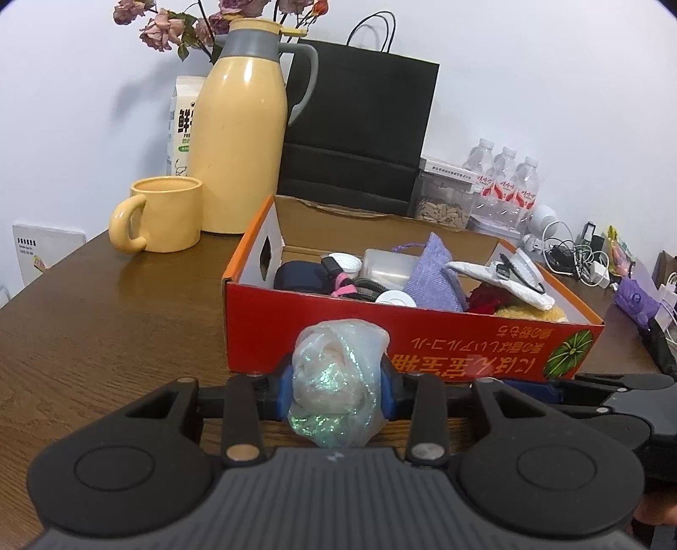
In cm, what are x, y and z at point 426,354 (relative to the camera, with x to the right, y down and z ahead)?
(6.0, 4.8, 20.2)

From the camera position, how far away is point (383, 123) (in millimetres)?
489

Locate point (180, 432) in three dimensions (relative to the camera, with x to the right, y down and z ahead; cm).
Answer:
(-3.8, 3.7, 6.5)

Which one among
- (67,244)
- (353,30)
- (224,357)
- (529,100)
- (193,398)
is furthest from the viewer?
(67,244)

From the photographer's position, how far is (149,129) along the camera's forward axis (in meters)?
0.57

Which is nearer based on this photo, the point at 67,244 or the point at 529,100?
the point at 529,100

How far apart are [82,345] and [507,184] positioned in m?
0.74

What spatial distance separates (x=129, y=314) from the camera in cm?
23.1

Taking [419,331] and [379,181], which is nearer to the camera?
[419,331]

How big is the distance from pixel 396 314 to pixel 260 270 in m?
0.12

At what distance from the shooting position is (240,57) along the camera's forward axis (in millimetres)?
328

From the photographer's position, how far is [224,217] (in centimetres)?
40.3

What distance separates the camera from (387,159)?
0.51 metres

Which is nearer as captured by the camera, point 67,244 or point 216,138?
point 216,138

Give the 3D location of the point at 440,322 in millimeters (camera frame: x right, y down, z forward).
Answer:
(65, 25, 189)

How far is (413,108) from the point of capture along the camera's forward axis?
1.543ft

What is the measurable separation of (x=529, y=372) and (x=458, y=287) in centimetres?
11.6

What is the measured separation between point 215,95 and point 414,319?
0.36 metres

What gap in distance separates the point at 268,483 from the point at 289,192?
0.54 metres

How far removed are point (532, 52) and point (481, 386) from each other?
0.80 m

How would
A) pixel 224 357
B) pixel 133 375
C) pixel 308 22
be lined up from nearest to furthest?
pixel 133 375
pixel 224 357
pixel 308 22

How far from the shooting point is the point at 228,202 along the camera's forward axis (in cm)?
39.6

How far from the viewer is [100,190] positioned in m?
0.63
